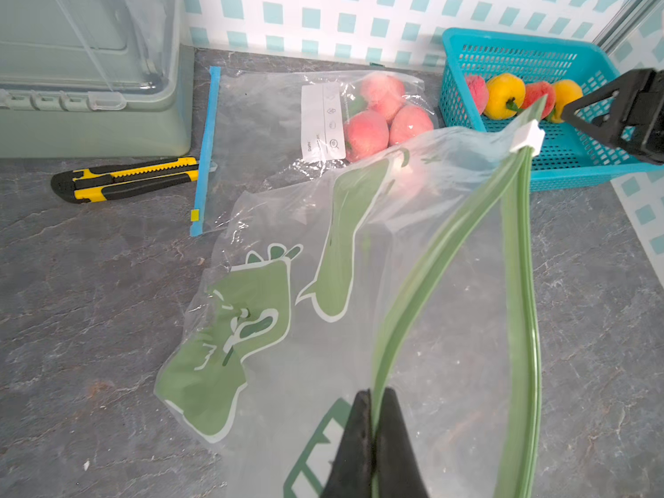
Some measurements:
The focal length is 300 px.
- How much distance lies between the blue-zip bag at column 262, row 119 and the worktop at column 35, row 281, point to point in cm? Digits only.
= 30.6
- Estimate the camera's range to the worktop. I need it in cm. Digits only.
= 30.2
- Exceeds 9 cm in width: the knife? Write 1 for yes and 0 for no.
= 0
